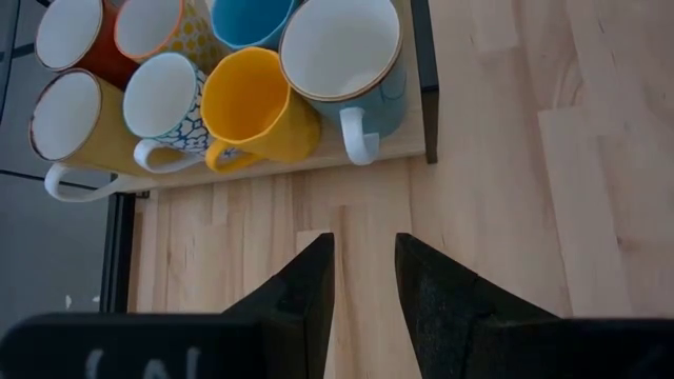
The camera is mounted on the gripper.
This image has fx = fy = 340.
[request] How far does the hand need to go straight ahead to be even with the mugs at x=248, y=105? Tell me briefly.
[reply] 24.5 cm forward.
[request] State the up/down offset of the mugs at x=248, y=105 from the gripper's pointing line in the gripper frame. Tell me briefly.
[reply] Roughly 2.2 cm up.
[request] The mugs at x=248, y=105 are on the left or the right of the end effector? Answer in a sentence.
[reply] The answer is left.
